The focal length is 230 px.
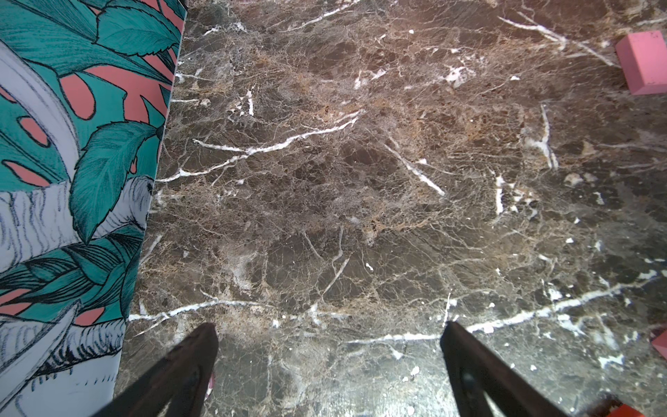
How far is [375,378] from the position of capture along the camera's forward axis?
0.725 feet

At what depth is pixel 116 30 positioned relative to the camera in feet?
1.069

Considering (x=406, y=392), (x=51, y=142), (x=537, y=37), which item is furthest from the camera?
(x=537, y=37)

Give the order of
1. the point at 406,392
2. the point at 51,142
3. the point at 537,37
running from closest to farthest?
the point at 406,392 < the point at 51,142 < the point at 537,37

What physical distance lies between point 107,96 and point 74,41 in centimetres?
5.8

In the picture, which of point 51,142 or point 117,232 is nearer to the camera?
point 51,142

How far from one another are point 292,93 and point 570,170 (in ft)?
1.064

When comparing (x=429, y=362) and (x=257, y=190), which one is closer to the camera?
(x=429, y=362)

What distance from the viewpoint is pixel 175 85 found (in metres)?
0.356

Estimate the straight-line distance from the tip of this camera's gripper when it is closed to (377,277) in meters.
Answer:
0.157

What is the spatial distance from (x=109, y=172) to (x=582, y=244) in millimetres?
541

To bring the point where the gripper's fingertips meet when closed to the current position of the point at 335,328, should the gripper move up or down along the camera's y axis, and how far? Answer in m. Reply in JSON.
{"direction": "down", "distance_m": 0.070}

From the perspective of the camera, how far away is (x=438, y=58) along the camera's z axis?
292mm

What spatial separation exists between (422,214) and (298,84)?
22.6 cm

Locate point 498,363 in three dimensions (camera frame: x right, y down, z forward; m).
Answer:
(0.051, 0.045, 0.070)

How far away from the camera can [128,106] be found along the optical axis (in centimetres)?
33.9

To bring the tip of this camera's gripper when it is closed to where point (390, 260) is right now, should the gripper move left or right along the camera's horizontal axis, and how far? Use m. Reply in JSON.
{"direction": "right", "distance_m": 0.065}

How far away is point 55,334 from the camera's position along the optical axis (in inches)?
9.74

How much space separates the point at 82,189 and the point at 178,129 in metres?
0.128

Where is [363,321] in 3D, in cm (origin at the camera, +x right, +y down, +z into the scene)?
(3.6, 11.2, 23.5)

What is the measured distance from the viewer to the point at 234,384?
240 mm

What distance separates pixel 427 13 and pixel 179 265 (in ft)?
1.445

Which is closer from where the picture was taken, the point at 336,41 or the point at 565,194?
the point at 565,194

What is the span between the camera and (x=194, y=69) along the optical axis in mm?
358

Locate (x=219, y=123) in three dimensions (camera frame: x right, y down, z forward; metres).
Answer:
(-0.151, -0.102, 0.325)

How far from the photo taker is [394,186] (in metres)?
0.263

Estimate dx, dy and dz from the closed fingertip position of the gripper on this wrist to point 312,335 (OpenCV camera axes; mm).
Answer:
(-16, 77, 144)
